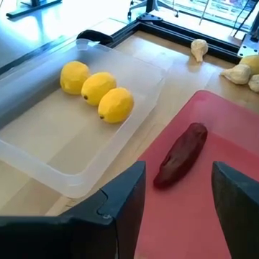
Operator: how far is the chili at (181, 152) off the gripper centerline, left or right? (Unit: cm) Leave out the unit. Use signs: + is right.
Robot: +2.4
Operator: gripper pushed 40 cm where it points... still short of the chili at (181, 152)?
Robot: No.
